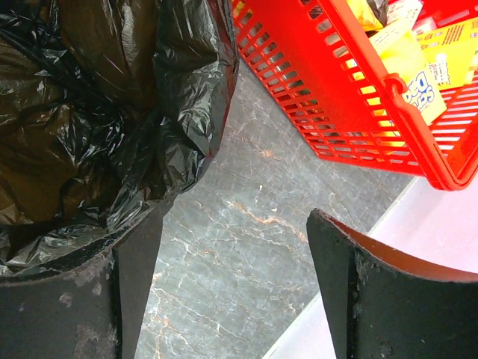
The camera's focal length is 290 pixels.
- How far left or right of the fingertips is the trash bin at (116, 87), in mm?
= 108 left
- Looking at the image, does the basket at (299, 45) sit to the right of the end effector?
= Yes.
- How far should I advance the hand so its fingertips are level with the trash bin at (116, 87), in mm? Leave out the unit.
= 158
